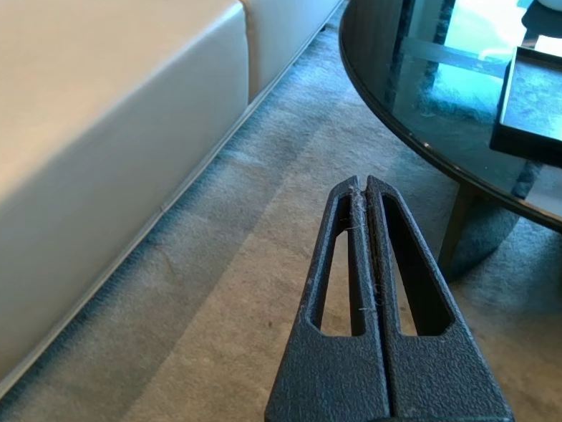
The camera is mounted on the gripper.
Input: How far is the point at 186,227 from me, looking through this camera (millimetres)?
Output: Estimated at 1097 millimetres.
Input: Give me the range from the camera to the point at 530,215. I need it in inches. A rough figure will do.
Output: It's 21 inches away.
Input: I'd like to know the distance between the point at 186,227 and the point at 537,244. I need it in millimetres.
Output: 807 millimetres
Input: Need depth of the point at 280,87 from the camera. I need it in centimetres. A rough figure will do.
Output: Around 149 centimetres.
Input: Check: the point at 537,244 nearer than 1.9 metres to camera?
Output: Yes.
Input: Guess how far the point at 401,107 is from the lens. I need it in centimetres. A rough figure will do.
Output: Maybe 66 centimetres.
